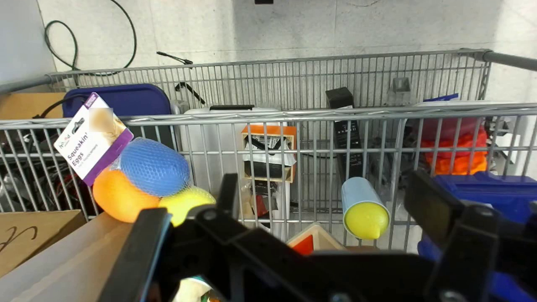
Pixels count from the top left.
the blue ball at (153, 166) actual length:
3.2 inches
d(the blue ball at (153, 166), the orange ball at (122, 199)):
2.5 inches
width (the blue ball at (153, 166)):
2.3 inches
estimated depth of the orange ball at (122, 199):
14.6 inches
